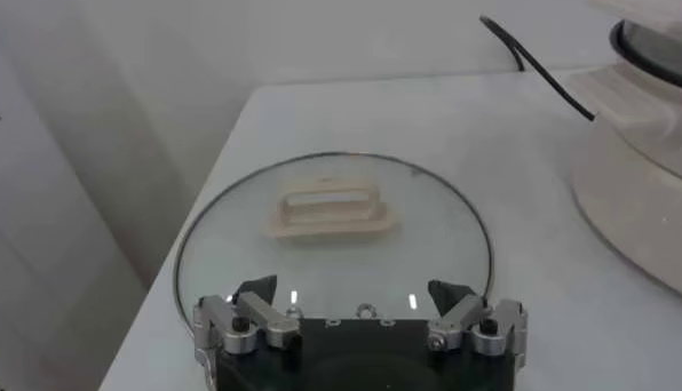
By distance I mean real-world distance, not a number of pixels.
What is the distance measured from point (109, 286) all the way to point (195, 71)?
406 millimetres

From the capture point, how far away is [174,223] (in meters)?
0.82

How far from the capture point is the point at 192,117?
66.5 centimetres

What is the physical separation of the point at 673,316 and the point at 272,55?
571mm

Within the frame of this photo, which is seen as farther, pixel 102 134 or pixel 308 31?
pixel 102 134

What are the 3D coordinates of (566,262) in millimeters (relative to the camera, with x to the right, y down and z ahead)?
(190, 56, 319)

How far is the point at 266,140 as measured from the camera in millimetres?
492

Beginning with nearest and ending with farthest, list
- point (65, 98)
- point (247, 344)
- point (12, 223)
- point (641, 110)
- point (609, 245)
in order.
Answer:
point (247, 344)
point (641, 110)
point (609, 245)
point (12, 223)
point (65, 98)

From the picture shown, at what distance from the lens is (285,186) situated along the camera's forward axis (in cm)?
31.3

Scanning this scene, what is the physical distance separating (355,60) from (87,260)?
545 millimetres

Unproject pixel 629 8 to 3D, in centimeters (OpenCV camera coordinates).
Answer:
(17.3, -11.2, 22.6)

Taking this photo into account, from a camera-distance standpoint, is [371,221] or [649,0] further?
[371,221]

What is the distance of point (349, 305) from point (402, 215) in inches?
4.41

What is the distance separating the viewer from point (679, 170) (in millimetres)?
257

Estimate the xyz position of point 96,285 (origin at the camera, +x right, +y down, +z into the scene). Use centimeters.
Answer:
(-41.3, 15.2, 62.3)

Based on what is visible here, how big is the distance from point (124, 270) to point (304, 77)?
19.29 inches

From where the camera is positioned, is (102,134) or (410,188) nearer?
(410,188)

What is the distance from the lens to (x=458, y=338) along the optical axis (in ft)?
0.48

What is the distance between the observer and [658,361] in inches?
9.89

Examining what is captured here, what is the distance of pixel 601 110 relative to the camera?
10.34 inches

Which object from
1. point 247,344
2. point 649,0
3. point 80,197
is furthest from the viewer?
point 80,197

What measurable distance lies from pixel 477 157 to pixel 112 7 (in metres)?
0.57

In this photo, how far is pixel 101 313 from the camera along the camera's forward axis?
0.63m
